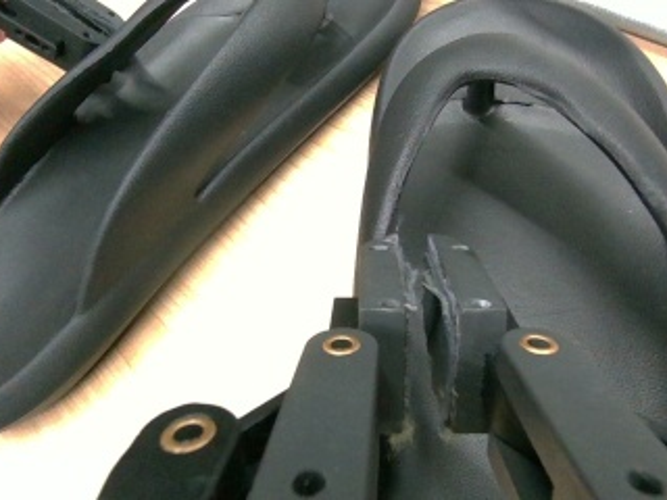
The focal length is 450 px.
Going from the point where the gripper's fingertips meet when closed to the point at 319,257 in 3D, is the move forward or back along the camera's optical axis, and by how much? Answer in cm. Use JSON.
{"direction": "forward", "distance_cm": 7.3}

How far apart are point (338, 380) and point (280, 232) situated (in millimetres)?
135

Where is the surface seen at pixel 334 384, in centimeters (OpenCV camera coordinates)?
(0.0, 1.9, 6.3)

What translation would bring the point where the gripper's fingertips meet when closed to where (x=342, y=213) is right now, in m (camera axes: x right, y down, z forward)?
(-0.015, -0.022, 0.078)

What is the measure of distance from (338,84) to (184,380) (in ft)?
0.448

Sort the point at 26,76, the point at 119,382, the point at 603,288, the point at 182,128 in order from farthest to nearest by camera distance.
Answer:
the point at 26,76 → the point at 119,382 → the point at 182,128 → the point at 603,288

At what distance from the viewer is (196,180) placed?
175 millimetres

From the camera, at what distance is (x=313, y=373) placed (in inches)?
2.57

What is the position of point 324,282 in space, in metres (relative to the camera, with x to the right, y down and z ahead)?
(-0.003, 0.013, 0.179)

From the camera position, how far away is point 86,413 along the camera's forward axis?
185mm

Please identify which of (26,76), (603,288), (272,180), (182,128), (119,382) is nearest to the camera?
(603,288)

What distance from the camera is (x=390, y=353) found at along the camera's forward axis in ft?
0.257

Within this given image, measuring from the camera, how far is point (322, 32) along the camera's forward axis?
0.204m

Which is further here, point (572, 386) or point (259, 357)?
point (259, 357)

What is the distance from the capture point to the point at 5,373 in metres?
0.172

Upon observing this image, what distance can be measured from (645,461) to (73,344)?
180mm

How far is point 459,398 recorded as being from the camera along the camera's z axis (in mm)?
80

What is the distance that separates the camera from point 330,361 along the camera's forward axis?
0.222 ft

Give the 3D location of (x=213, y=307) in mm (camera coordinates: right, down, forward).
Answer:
(-48, 23, 188)

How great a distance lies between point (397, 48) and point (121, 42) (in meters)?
0.114

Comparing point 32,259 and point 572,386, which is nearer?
point 572,386

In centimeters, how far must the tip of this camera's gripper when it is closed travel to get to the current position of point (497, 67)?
6.7

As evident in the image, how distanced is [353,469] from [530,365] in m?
0.032

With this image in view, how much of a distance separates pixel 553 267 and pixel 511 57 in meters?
0.072

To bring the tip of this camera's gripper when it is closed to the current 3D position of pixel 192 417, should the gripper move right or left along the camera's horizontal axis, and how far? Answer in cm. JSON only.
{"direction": "left", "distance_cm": 3.8}

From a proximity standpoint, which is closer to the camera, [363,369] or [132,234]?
[363,369]

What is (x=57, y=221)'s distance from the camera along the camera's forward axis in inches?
7.64
